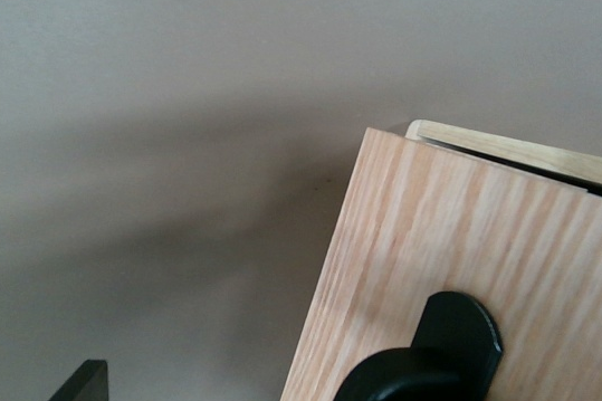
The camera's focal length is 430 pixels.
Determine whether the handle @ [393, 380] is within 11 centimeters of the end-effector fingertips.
Yes.
